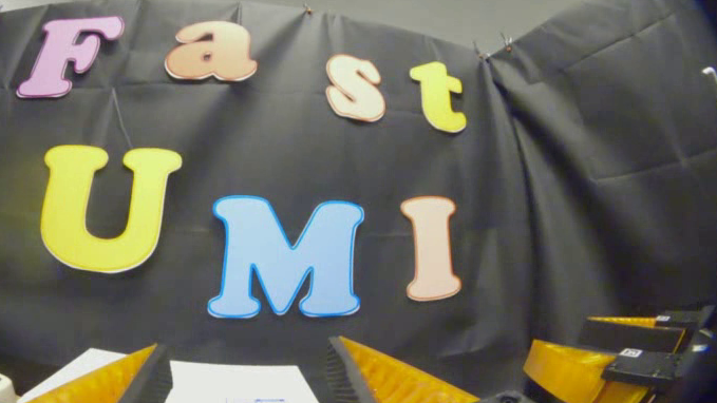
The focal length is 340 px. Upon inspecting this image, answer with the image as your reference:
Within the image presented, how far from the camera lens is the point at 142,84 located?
695 mm

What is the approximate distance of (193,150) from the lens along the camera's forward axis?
28.20 inches

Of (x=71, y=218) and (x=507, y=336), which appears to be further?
(x=507, y=336)

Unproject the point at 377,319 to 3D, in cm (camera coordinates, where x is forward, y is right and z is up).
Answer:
(81.3, 6.5, -33.1)

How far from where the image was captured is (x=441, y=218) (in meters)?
0.955

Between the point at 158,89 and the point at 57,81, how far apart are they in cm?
31.3

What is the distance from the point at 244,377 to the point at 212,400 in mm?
124

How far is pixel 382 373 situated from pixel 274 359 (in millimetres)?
685

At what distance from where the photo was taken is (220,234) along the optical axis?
27.74 inches

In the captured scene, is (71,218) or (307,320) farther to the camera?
(307,320)

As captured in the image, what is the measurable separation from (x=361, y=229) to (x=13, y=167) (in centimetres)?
90.0

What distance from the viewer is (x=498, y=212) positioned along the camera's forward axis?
1.038 metres

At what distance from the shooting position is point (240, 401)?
1.376ft

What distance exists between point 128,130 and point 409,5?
2268 millimetres

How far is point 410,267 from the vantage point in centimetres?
88.7

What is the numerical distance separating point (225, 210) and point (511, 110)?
3.669 ft

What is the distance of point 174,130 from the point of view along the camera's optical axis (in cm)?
70.5

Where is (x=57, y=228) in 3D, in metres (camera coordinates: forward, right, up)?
(0.509, -0.633, -0.075)

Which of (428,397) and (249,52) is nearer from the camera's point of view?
(428,397)

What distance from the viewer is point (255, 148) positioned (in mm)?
781

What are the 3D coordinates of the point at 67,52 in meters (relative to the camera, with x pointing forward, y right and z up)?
(0.605, -0.787, 0.510)
